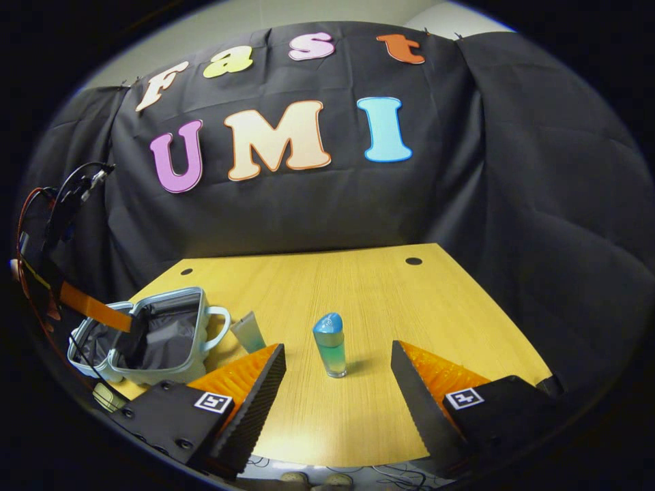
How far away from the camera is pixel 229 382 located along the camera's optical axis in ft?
0.287

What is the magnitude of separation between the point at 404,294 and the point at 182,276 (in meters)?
0.808

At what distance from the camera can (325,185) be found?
0.738 m

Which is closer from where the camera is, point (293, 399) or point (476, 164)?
point (293, 399)

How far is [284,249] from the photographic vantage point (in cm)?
83.9

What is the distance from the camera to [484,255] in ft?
2.585

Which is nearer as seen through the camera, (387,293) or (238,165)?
(387,293)

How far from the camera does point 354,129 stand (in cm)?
66.5

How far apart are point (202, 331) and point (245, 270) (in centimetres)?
38.4

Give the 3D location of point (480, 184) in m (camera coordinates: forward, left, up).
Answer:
(0.701, -0.616, 0.290)

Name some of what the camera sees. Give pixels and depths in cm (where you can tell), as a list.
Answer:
- tube (248, 332): 30.3 cm
- table (378, 300): 51.5 cm
- suitcase handle (218, 326)
- bottle (330, 345): 27.0 cm

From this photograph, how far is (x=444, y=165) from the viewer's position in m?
0.695

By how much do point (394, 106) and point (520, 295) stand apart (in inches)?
37.23

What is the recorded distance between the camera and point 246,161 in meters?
0.704

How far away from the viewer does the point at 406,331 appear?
15.50 inches

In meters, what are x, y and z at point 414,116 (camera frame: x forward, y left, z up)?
(0.633, -0.313, 0.549)

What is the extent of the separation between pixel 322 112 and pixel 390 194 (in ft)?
1.390

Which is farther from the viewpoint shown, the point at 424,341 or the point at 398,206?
the point at 398,206
